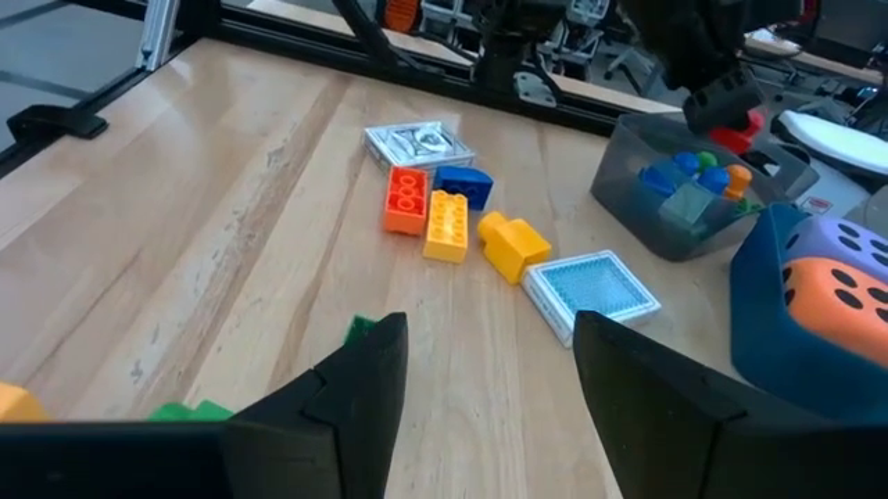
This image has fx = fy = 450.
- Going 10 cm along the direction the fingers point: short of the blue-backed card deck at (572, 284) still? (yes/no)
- yes
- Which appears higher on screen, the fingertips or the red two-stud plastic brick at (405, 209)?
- the red two-stud plastic brick at (405, 209)
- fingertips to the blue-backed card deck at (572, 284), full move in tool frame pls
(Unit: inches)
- 3.4 in to the right, then 3.5 in down, then 8.5 in forward
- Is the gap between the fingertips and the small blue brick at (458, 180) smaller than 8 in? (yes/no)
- no
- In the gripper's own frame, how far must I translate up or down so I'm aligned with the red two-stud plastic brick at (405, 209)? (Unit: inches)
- 1.5 in down
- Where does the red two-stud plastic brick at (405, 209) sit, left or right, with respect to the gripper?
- left
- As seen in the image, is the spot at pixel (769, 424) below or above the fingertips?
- below
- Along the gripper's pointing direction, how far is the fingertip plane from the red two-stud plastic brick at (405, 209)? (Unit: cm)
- around 24.7 cm
